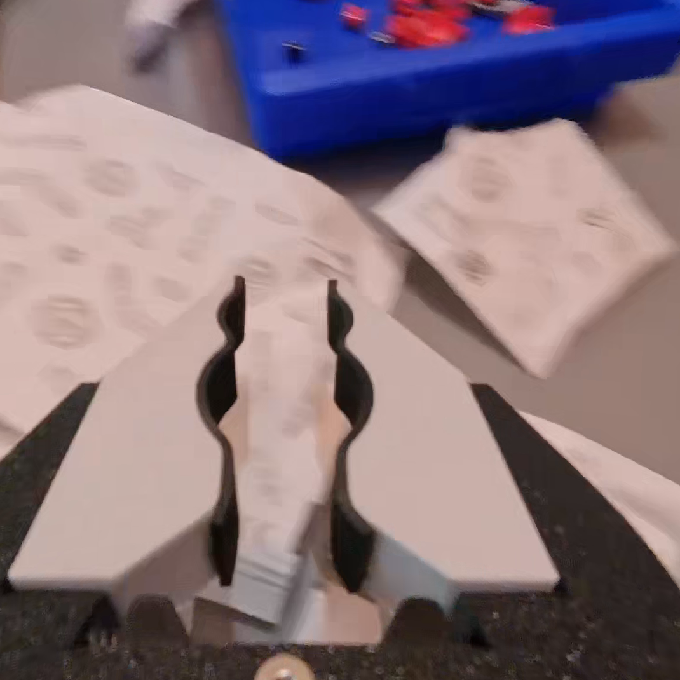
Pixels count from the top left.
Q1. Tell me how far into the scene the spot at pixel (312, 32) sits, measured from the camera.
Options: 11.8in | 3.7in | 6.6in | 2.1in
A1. 11.8in

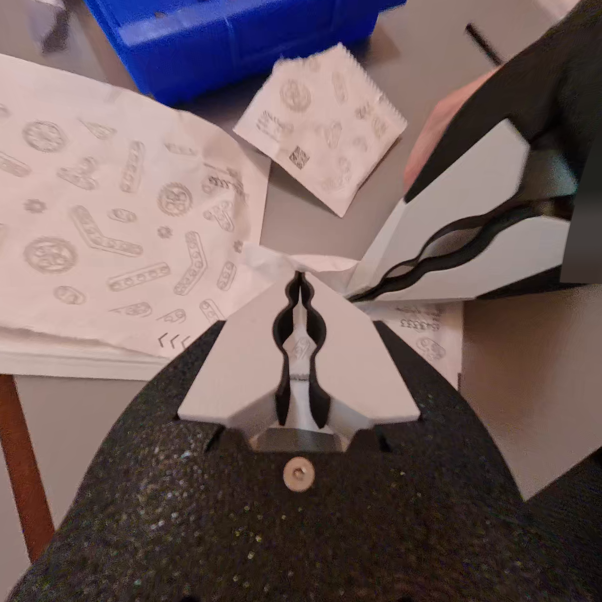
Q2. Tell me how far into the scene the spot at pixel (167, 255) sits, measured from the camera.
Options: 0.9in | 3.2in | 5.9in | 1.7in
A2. 5.9in

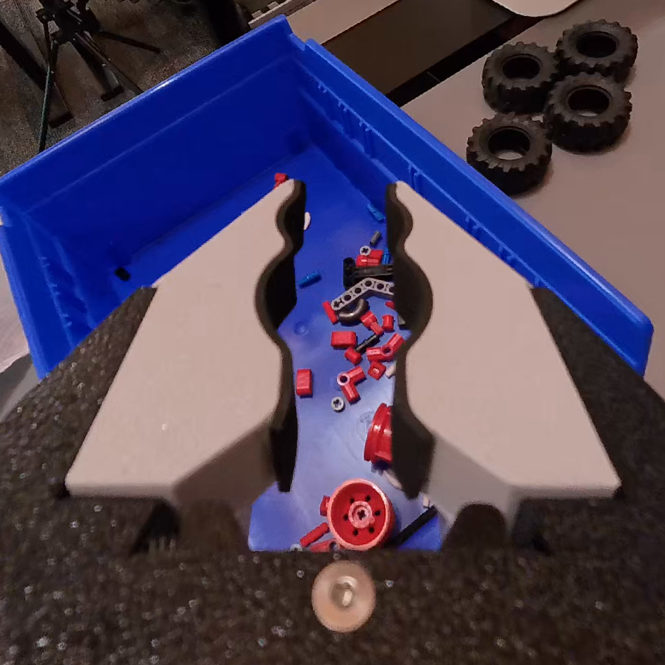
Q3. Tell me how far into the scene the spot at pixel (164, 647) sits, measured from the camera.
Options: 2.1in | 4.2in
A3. 2.1in

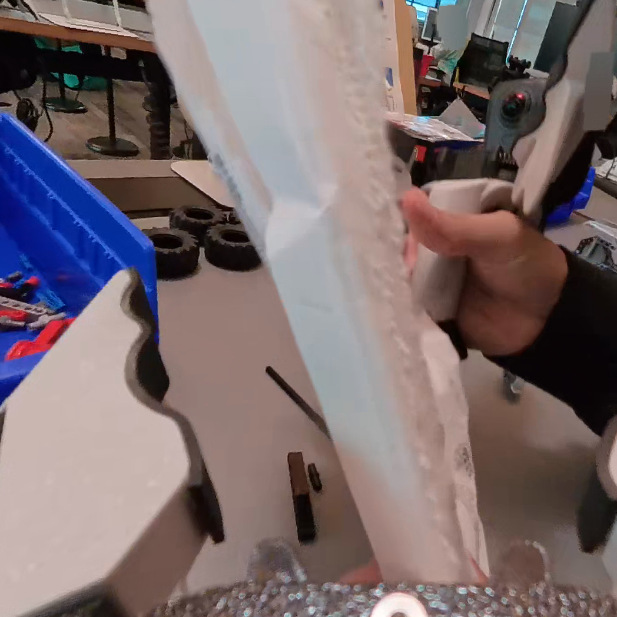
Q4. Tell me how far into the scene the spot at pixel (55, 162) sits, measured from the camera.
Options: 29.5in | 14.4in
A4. 14.4in

